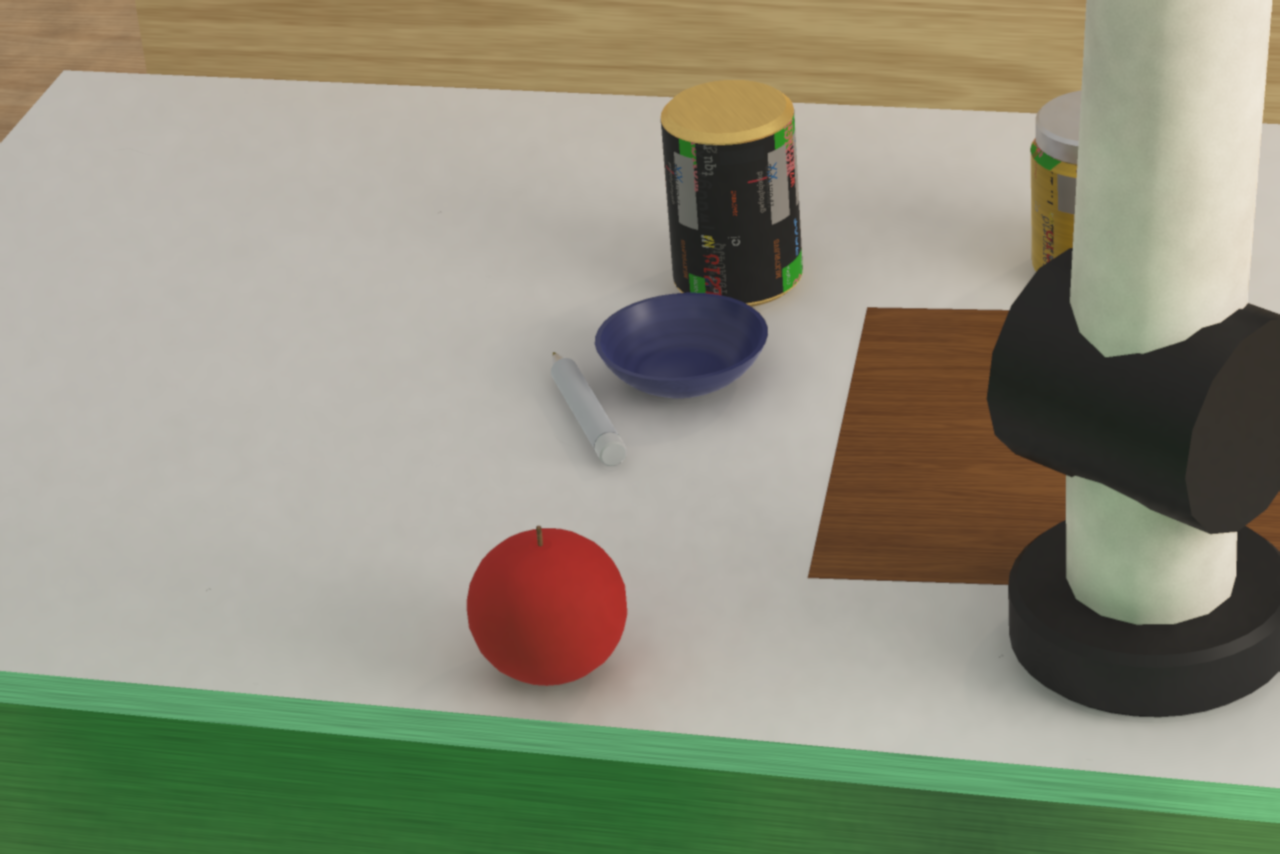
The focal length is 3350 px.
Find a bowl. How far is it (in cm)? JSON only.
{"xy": [681, 343], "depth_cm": 184.4}
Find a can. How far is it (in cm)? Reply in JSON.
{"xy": [732, 191], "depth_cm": 184.0}
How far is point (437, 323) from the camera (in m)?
1.894
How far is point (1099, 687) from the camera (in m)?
1.530
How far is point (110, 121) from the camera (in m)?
2.147
